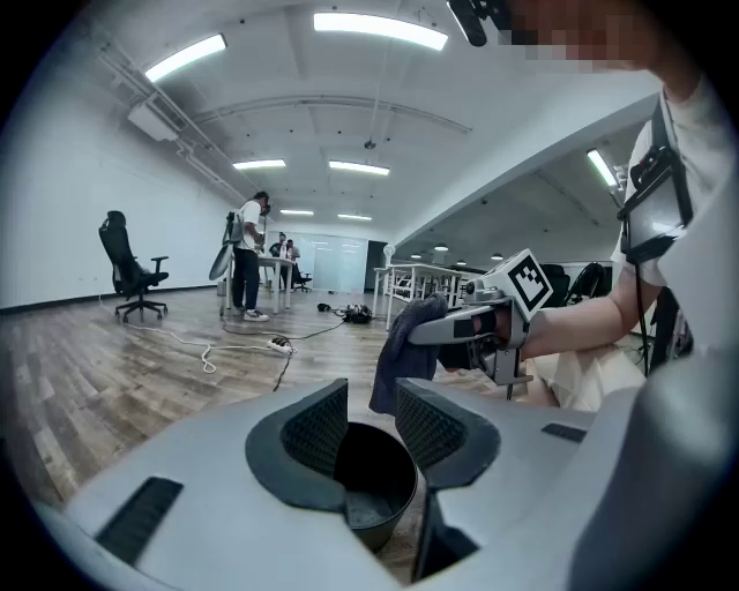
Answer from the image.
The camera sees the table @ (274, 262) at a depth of 2.079 meters.
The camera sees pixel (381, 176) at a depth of 3.399 meters.
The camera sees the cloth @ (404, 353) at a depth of 0.182 meters.
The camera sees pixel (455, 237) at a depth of 4.310 meters.
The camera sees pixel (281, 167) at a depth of 3.214 meters.
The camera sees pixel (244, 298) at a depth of 1.913 meters.
